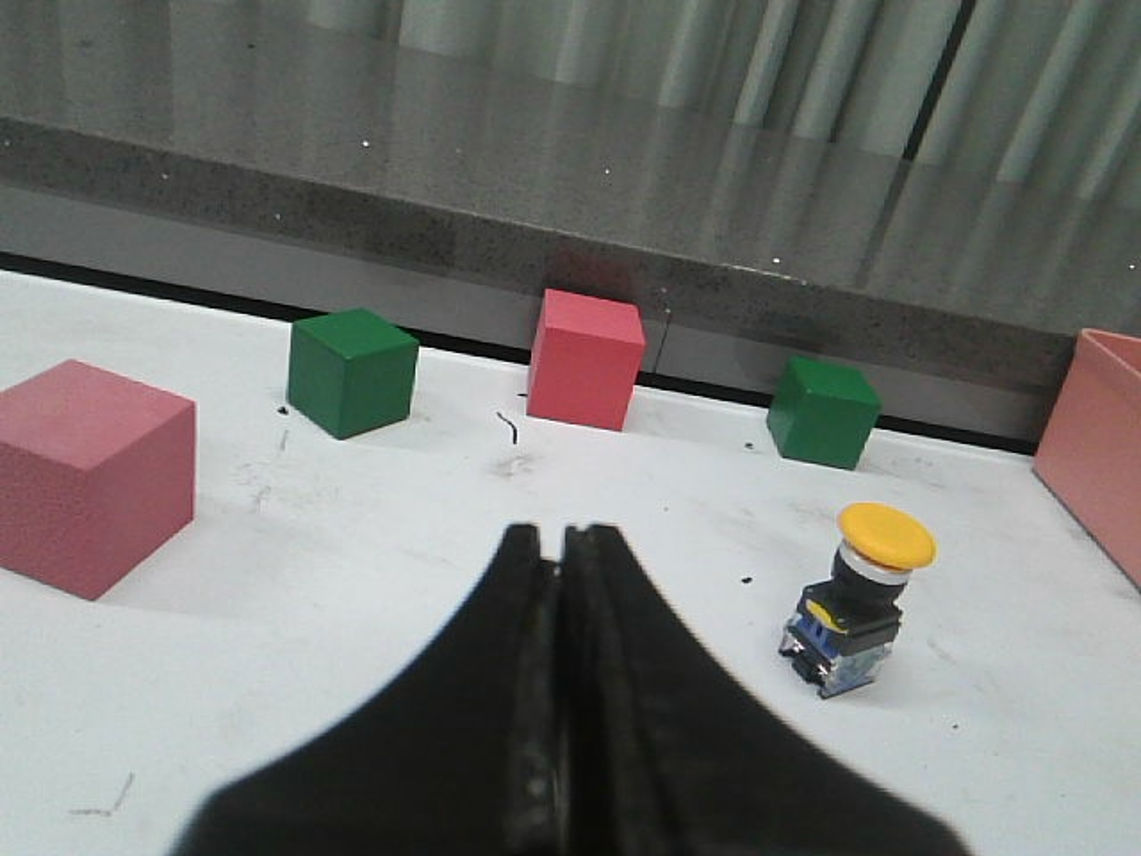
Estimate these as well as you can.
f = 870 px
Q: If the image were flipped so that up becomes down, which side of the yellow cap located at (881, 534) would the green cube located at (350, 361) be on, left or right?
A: left
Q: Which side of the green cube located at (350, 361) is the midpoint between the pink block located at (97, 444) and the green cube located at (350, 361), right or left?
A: left
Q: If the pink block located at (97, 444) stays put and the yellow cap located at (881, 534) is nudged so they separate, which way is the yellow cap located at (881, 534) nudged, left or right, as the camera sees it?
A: right
